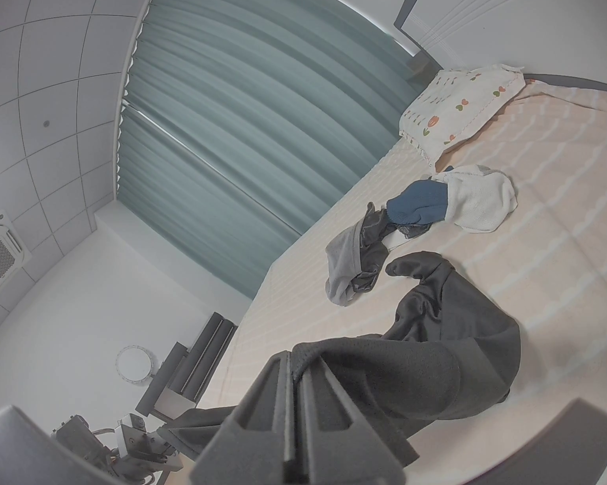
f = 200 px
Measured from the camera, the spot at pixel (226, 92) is 1.36 m away.
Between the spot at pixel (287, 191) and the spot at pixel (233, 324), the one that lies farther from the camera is the spot at pixel (233, 324).
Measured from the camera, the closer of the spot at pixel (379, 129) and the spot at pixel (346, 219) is the spot at pixel (346, 219).
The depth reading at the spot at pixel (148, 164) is 1.94 m.
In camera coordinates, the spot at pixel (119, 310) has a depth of 2.06 m.
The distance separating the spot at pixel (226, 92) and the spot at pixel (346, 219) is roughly 1.42 m.
